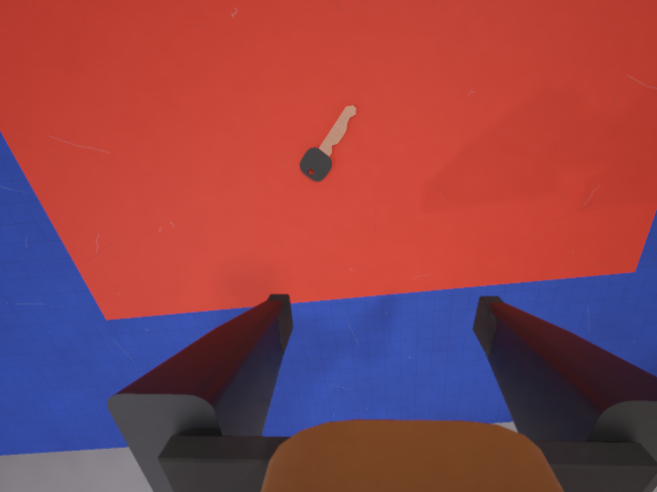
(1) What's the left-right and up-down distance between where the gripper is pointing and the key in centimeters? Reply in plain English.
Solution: Centering the claw on the key means moving it 3.5 cm to the left and 6.3 cm up.
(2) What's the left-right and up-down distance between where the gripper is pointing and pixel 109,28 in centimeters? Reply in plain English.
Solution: Centering the claw on pixel 109,28 means moving it 15.1 cm to the left and 12.8 cm up.
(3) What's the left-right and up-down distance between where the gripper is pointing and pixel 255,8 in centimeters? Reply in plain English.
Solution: Centering the claw on pixel 255,8 means moving it 6.9 cm to the left and 13.7 cm up.
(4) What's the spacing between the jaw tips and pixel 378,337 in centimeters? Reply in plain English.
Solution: The straight-line distance between the gripper tips and pixel 378,337 is 12.7 cm.
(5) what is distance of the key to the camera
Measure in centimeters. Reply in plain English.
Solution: From the lens, the key is about 18.3 cm away.
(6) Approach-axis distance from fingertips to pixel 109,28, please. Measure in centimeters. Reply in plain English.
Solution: Only counting the approach direction, pixel 109,28 is forward of the fingertip plane by 8.7 cm.
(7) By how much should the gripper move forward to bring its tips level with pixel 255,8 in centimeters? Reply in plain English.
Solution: Along where the gripper points, the separation between its tips and pixel 255,8 is 9.0 cm.
